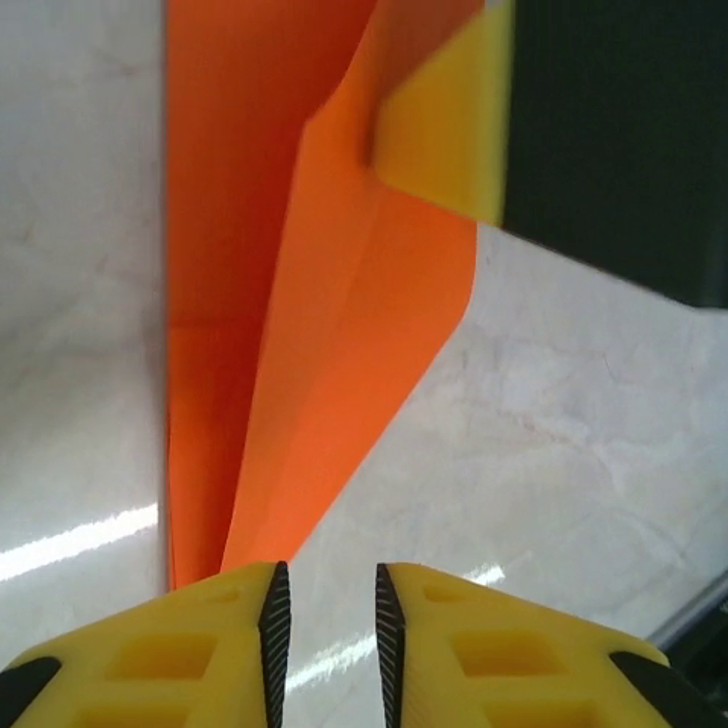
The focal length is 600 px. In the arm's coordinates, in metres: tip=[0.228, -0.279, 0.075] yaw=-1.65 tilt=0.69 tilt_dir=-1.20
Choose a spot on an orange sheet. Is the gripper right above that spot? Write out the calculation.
Orange sheet: pixel (371, 280)
Going straight down, the gripper lands at: (182, 484)
Error right in the image ≈ 0.054 m
Error up in the image ≈ 0.045 m
Image right, in the arm's axes = (cos(yaw), sin(yaw)) = (cos(-1.65), sin(-1.65)) = (-0.079, -0.997)
Image up, in the arm's axes = (-sin(yaw), cos(yaw)) = (0.997, -0.079)
Move = error right × image right + error up × image up = 0.054 × (-0.079, -0.997) + 0.045 × (0.997, -0.079) = (0.041, -0.057) m
Target = tip + move = (0.228, -0.279) + (0.041, -0.057) = (0.269, -0.336) m
Distance to move = √(0.041² + (-0.057)²) = 0.070 m
Lined up (within 0.02 m)? 0.070 ≥ 0.02, so no
